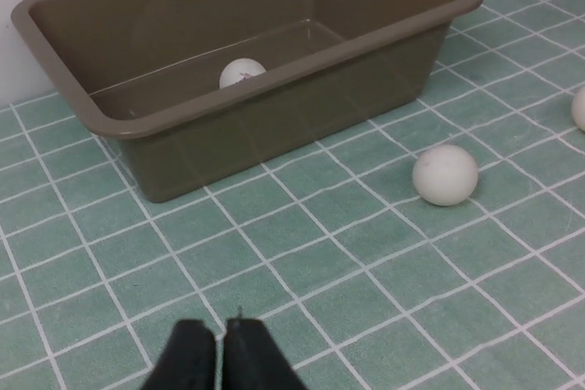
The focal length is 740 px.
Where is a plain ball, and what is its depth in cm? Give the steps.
Position in the image: (445, 168)
Edge pixels: (413, 175), (477, 175)
Size in the image = 477 - 413 = 64 px
True size ≈ 4.0 cm
Distance from the camera = focal length * true size / size in the image = 740 * 4.0 / 64 = 46.2 cm
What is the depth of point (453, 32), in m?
0.673
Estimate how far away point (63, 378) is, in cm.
42.5
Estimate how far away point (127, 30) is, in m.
0.640
